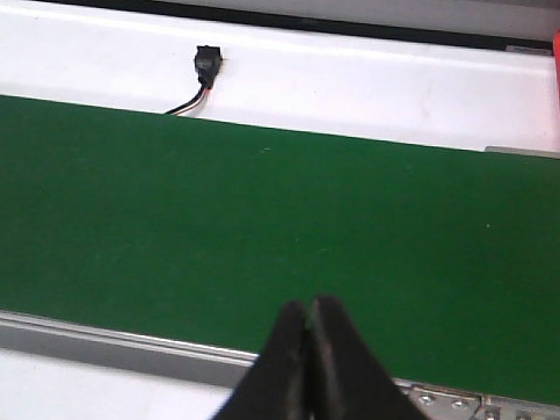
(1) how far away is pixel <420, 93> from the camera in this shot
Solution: around 47.1 centimeters
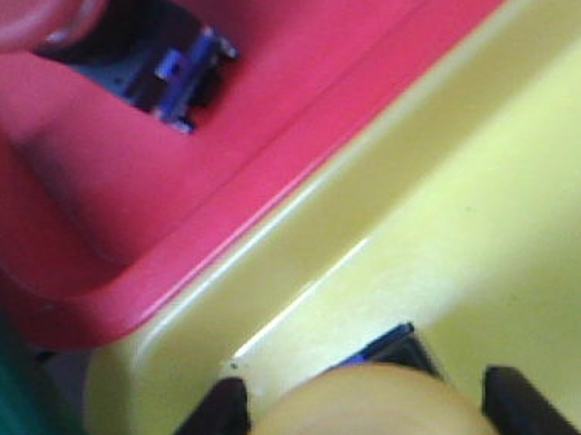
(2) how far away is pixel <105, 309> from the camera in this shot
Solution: around 20.3 centimeters
